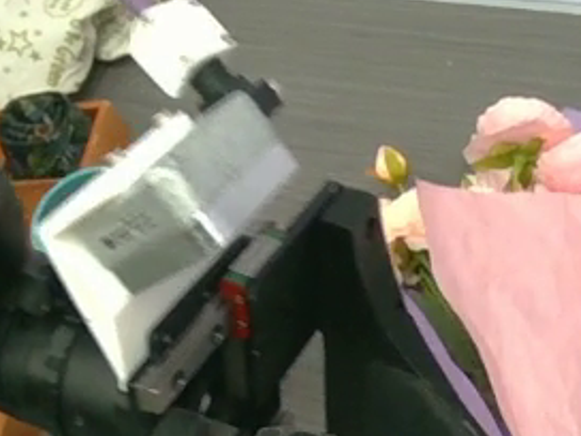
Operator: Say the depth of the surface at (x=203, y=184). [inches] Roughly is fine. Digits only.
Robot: 8
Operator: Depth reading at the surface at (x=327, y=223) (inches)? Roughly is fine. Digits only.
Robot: 11
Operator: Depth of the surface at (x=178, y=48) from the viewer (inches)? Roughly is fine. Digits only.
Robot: 10
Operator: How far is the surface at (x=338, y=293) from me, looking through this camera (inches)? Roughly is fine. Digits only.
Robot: 12
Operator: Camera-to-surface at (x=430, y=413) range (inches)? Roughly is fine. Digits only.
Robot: 12
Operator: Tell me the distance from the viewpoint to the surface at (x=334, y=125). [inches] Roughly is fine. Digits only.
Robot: 32
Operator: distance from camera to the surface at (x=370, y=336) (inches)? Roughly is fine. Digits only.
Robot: 12
